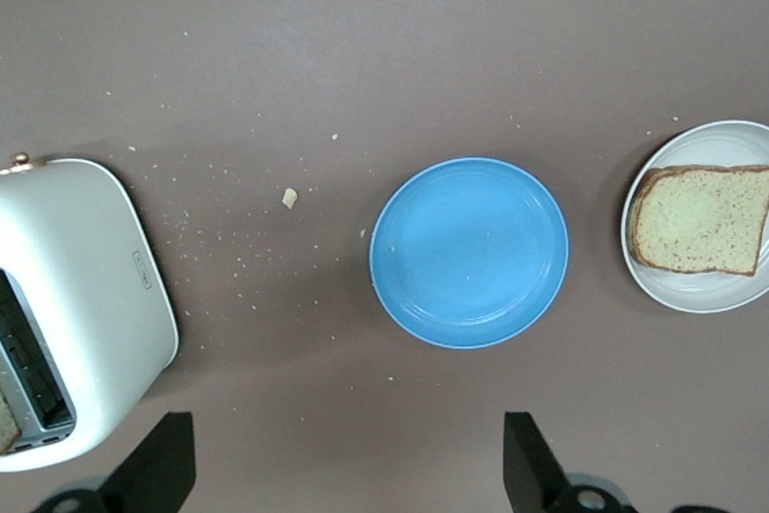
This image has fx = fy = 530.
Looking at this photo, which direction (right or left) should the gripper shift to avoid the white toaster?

right

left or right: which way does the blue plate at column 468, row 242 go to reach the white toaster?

left

